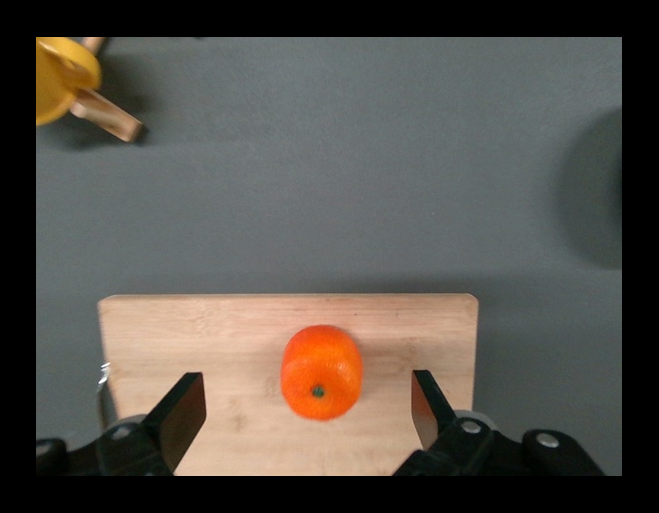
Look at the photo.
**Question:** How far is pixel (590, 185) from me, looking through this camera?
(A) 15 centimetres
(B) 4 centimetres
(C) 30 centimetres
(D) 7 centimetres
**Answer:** (C)

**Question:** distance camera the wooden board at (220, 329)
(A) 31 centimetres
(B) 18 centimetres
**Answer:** (A)

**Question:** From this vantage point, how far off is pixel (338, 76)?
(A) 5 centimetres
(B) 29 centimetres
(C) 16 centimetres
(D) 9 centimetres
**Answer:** (B)

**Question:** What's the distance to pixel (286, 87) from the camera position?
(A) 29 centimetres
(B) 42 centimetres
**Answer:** (A)

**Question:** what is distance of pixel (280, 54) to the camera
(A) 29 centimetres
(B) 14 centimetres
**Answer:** (A)

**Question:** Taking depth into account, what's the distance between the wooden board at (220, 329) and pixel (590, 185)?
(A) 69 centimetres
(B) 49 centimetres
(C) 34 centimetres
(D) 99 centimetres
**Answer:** (C)

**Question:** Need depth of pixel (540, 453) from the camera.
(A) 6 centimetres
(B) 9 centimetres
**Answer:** (B)

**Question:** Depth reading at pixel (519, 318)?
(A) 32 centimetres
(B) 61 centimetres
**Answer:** (A)

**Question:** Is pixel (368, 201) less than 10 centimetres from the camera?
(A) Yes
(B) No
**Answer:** (B)

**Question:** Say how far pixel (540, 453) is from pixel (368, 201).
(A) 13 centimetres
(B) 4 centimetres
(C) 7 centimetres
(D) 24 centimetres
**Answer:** (D)

